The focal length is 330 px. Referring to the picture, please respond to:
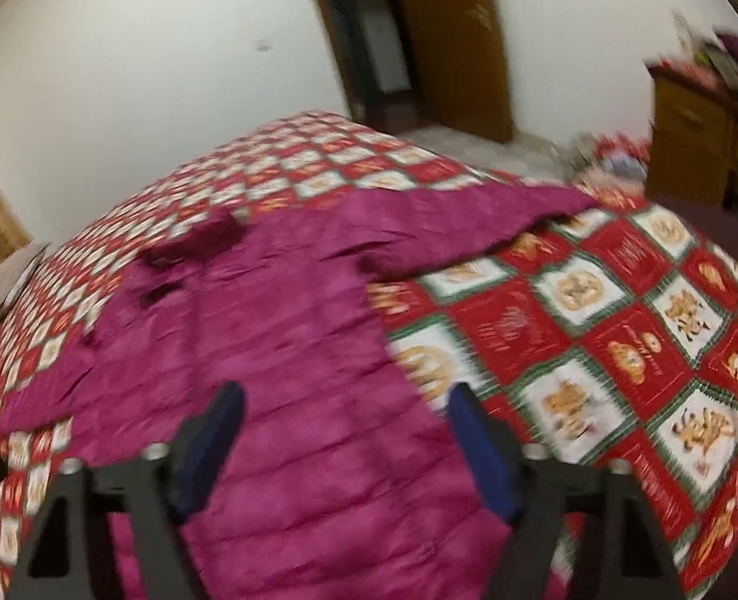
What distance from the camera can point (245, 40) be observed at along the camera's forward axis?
1.429 metres

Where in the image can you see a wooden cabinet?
(713, 140)

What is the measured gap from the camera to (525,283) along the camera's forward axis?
290 millimetres

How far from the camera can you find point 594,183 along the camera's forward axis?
1.171 metres

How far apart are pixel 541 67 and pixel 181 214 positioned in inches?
78.76

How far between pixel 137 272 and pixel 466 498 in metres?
0.499

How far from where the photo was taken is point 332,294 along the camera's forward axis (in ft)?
1.037

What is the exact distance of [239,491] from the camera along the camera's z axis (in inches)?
7.60

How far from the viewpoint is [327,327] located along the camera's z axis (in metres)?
0.290

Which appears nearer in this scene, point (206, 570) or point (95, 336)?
point (206, 570)

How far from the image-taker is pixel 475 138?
2.075m

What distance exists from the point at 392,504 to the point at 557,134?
83.82 inches

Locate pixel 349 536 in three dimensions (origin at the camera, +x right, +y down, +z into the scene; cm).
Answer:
(-0.9, 14.8, 16.7)

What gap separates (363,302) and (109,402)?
306mm

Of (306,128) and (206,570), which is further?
(306,128)

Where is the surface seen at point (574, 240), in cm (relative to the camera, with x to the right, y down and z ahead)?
(23.3, -6.7, 31.4)

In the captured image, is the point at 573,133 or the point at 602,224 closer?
the point at 602,224

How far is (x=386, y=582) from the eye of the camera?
0.489ft
